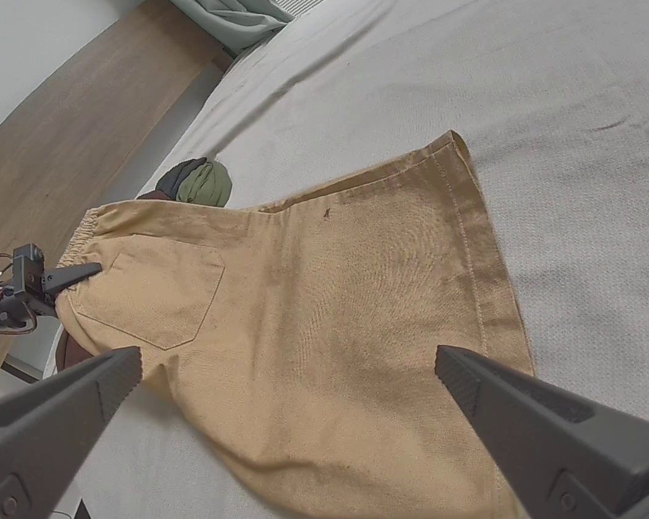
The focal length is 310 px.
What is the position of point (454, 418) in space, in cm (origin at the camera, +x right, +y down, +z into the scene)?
(6.9, 8.6, 16.1)

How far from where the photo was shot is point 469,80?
268 mm

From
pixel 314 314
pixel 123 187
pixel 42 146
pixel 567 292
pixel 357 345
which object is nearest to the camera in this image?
pixel 567 292

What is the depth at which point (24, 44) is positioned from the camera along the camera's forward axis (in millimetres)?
588

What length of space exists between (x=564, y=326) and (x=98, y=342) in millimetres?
356

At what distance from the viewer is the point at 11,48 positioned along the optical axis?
1.840 ft

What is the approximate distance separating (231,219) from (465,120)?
0.27 meters

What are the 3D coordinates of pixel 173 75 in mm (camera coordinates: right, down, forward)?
(-580, -691, 988)

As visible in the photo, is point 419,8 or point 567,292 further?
point 419,8

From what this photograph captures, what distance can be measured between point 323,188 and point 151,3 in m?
1.31

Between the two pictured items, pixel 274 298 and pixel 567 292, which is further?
pixel 274 298

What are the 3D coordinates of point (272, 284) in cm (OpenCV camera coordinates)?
(-5.0, 2.5, 30.3)

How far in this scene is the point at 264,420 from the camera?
219mm

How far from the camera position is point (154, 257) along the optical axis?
1.084 feet

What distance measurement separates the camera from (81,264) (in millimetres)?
305

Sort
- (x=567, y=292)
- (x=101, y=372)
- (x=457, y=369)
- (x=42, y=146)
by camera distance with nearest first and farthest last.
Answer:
1. (x=101, y=372)
2. (x=457, y=369)
3. (x=567, y=292)
4. (x=42, y=146)

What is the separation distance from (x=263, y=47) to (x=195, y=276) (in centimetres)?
106.3

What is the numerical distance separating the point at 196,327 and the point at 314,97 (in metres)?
0.39

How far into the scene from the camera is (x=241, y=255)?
0.34m

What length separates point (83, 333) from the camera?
0.27 m

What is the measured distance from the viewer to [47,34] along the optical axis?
640 millimetres

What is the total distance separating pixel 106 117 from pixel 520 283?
45.10 inches

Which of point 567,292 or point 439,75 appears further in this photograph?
point 439,75
